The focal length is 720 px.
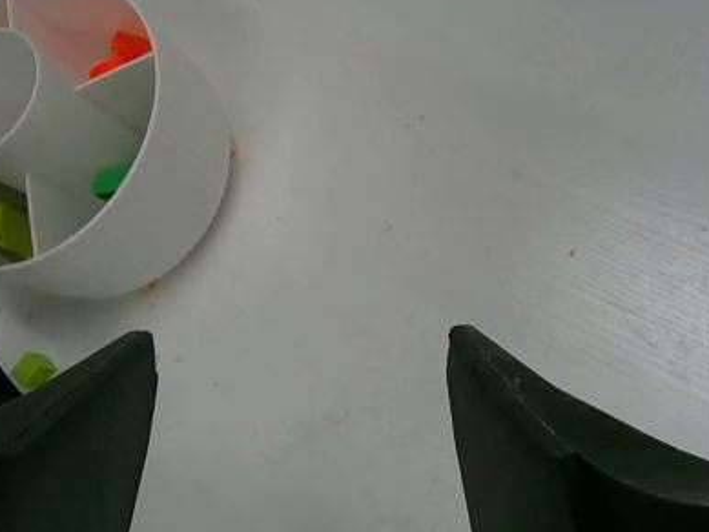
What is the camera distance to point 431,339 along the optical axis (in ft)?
1.113

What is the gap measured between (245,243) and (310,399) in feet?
0.298

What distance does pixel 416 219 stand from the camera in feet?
1.167

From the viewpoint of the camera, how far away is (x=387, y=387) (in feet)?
1.115

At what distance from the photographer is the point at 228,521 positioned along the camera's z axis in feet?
1.137

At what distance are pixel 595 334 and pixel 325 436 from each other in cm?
13.1

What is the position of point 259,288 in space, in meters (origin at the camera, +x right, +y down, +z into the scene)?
(-0.049, 0.012, 0.372)

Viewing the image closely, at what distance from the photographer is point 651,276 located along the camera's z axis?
0.318 m

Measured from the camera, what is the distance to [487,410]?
11.2cm

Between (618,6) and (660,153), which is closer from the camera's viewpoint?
(660,153)

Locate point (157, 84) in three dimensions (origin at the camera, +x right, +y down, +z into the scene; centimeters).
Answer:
(-8.5, -7.8, 30.5)

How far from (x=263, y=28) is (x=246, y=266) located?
5.60 inches

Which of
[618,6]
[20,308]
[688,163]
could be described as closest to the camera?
[688,163]

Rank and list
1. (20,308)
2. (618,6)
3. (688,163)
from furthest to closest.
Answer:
(20,308)
(618,6)
(688,163)

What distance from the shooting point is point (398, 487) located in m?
0.327

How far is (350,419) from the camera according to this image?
1.120 ft

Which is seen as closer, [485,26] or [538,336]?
[538,336]

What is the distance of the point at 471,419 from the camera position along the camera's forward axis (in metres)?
0.125

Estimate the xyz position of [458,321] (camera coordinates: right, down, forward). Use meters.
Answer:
(0.048, 0.026, 0.337)

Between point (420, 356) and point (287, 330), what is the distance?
6.9cm

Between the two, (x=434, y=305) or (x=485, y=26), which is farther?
(x=485, y=26)

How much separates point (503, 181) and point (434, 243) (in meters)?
0.044

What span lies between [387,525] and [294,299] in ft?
0.381
